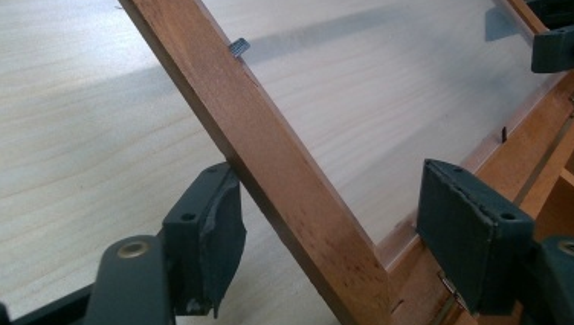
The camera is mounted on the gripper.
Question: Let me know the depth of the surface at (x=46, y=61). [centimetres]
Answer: Approximately 17 cm.

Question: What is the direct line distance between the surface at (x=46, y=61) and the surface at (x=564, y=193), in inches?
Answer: roughly 10 in

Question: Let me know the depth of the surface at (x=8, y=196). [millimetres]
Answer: 131 mm.

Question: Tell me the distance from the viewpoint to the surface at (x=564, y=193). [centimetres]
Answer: Depth: 15 cm.

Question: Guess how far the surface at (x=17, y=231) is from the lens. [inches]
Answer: It's 5 in away.

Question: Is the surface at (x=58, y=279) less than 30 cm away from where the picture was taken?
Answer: Yes

